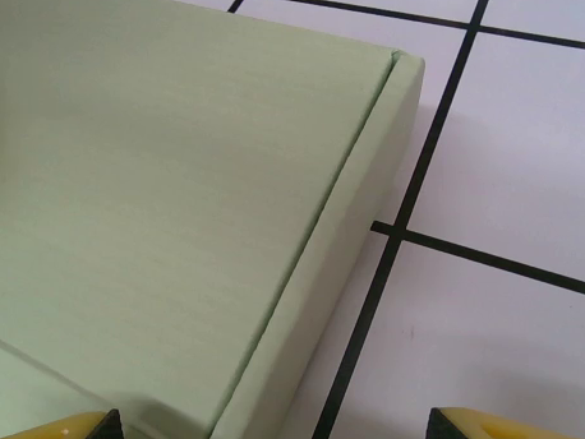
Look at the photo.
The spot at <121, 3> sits 0.150 m from the camera.
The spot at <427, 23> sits 0.209 m from the camera.
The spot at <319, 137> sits 0.119 m from the camera.
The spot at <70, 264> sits 0.110 m from the camera.
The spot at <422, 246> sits 0.154 m from the camera.
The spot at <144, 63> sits 0.134 m from the camera.
